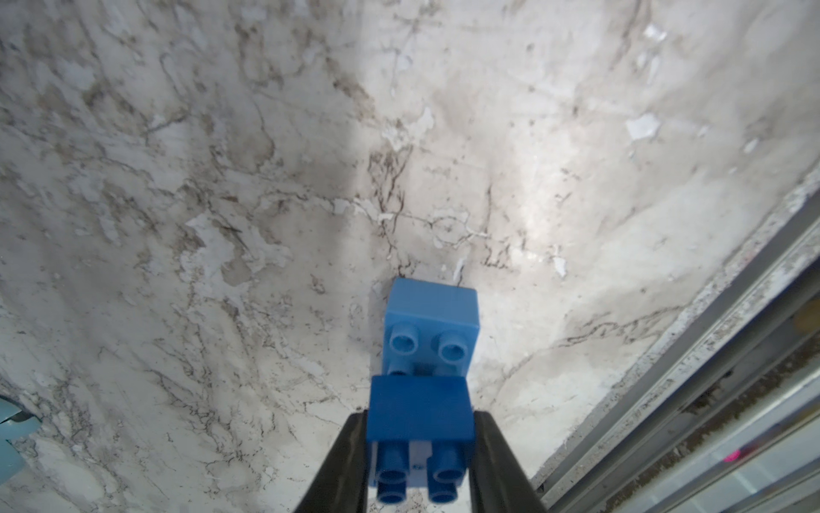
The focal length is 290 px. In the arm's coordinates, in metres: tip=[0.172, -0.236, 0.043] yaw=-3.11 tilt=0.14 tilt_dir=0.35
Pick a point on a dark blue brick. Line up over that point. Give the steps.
Dark blue brick: pixel (422, 399)
Going straight down, the gripper lands at: (413, 424)
Gap right in the image ≈ 0.004 m
Gap up in the image ≈ 0.016 m
Image right, in the arm's axes = (cos(yaw), sin(yaw)) = (cos(-3.11), sin(-3.11)) = (-1.000, -0.032)
Image up, in the arm's axes = (-sin(yaw), cos(yaw)) = (0.032, -1.000)
Move = gap right * image right + gap up * image up = 0.004 * (-1.000, -0.032) + 0.016 * (0.032, -1.000) = (-0.003, -0.016) m
New position = tip + move = (0.172, -0.236) + (-0.003, -0.016) = (0.169, -0.252) m
Length of the move = sqrt((-0.003)^2 + (-0.016)^2) = 0.016 m
Lined up already (within 0.02 m)? 0.016 < 0.02, so yes
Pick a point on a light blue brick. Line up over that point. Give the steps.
Light blue brick: pixel (432, 320)
Going straight down, the gripper lands at: (413, 424)
Gap right in the image ≈ 0.005 m
Gap up in the image ≈ 0.030 m
Image right, in the arm's axes = (cos(yaw), sin(yaw)) = (cos(-3.11), sin(-3.11)) = (-1.000, -0.032)
Image up, in the arm's axes = (-sin(yaw), cos(yaw)) = (0.032, -1.000)
Move = gap right * image right + gap up * image up = 0.005 * (-1.000, -0.032) + 0.030 * (0.032, -1.000) = (-0.004, -0.030) m
New position = tip + move = (0.172, -0.236) + (-0.004, -0.030) = (0.168, -0.266) m
Length of the move = sqrt((-0.004)^2 + (-0.030)^2) = 0.030 m
Lined up already (within 0.02 m)? 0.030 >= 0.02, so no
